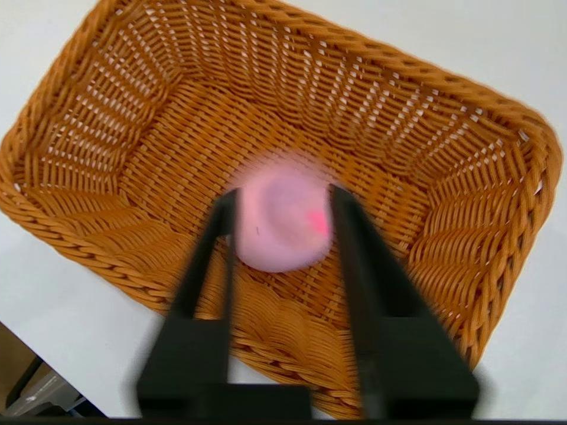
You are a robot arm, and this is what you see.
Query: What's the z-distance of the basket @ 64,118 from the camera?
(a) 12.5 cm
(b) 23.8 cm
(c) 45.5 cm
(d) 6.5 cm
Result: (b) 23.8 cm
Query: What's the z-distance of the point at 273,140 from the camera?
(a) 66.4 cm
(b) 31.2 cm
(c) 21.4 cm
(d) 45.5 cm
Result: (b) 31.2 cm
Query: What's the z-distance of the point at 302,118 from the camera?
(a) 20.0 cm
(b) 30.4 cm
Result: (b) 30.4 cm
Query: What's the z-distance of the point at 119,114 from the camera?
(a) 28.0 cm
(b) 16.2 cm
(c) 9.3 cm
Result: (a) 28.0 cm
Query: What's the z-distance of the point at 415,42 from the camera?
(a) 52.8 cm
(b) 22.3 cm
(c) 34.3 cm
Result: (c) 34.3 cm
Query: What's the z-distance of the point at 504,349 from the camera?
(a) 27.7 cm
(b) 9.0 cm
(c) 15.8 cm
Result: (a) 27.7 cm
